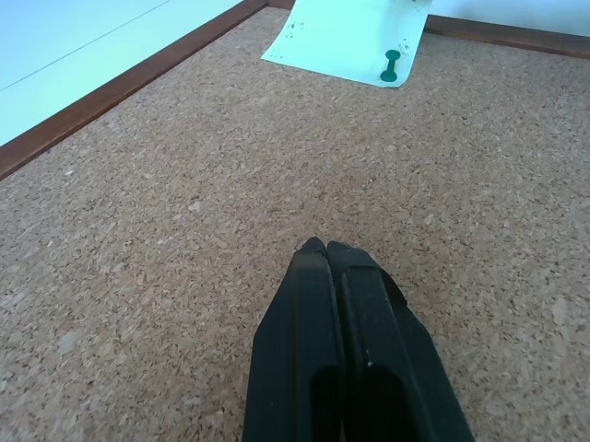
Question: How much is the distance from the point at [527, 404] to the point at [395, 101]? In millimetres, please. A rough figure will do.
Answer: 120 millimetres

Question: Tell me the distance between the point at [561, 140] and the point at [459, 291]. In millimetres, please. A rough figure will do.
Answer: 81 millimetres

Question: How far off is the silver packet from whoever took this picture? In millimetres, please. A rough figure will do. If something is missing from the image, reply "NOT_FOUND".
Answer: NOT_FOUND

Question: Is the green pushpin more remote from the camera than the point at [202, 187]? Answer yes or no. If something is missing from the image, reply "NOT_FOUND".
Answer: yes

